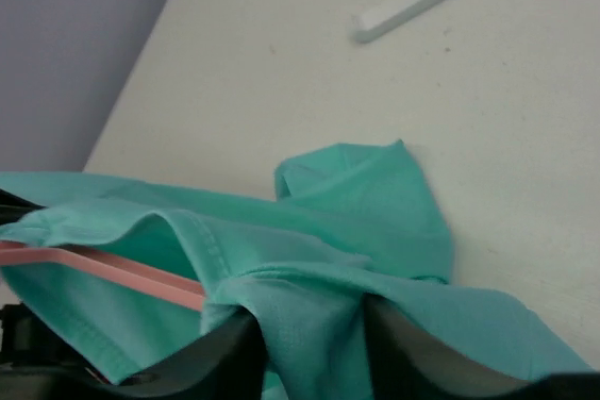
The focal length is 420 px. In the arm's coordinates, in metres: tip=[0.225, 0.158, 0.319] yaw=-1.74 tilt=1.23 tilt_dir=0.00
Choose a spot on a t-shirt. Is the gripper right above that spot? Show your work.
T-shirt: pixel (366, 211)
Where the gripper would land: (317, 283)
Gap right in the image ≈ -0.081 m, ignoring height (the point only appears right of the landing spot because of the viewpoint)
Gap up in the image ≈ 0.140 m
Image right, in the arm's axes = (cos(yaw), sin(yaw)) = (cos(-1.74), sin(-1.74)) = (-0.168, -0.986)
Image up, in the arm's axes = (-sin(yaw), cos(yaw)) = (0.986, -0.168)
Move = gap right * image right + gap up * image up = -0.081 * (-0.168, -0.986) + 0.140 * (0.986, -0.168) = (0.152, 0.056) m
Target = tip + move = (0.225, 0.158) + (0.152, 0.056) = (0.377, 0.214) m
Length of the move = sqrt(0.152^2 + 0.056^2) = 0.162 m
Lined up (within 0.02 m)? 0.162 >= 0.02, so no
